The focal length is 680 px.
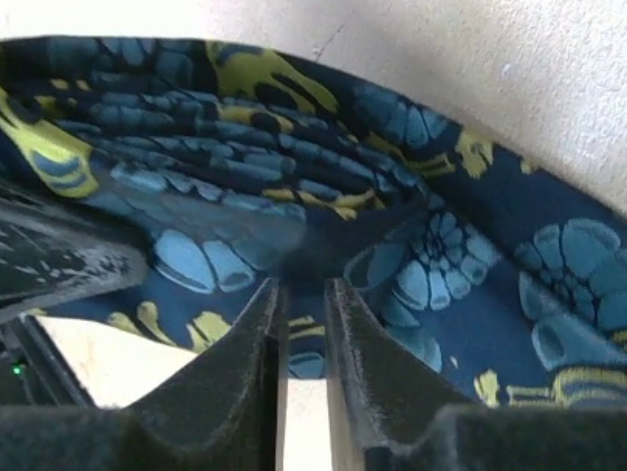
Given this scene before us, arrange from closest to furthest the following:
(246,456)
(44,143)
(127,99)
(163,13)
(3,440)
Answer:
(3,440) → (246,456) → (44,143) → (127,99) → (163,13)

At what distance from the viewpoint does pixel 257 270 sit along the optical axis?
0.492 feet

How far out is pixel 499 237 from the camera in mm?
155

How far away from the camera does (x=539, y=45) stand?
14.2 cm

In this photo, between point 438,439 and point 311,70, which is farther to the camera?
point 311,70

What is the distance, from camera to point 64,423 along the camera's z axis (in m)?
0.035

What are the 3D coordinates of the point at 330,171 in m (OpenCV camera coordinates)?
(0.004, -0.015, 0.154)

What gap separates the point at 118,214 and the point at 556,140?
9.6 centimetres

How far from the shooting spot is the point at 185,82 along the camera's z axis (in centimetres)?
16.9

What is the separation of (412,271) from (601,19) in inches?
2.71

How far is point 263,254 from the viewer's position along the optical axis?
0.147 m

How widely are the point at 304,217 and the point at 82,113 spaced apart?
5.6cm

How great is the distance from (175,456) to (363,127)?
0.438 ft

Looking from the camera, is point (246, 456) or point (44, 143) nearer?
point (246, 456)

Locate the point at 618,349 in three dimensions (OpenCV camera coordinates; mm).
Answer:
(63, 23, 138)

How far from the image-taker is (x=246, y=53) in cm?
16.7

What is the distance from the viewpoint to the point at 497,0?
0.147 meters

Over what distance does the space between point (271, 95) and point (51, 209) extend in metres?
0.061

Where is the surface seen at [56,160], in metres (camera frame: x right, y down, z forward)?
(-0.052, -0.015, 0.135)

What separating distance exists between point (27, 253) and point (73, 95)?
0.038m

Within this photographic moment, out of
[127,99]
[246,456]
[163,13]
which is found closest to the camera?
[246,456]

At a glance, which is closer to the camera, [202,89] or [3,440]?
[3,440]

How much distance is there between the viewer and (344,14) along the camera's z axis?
18.3 centimetres
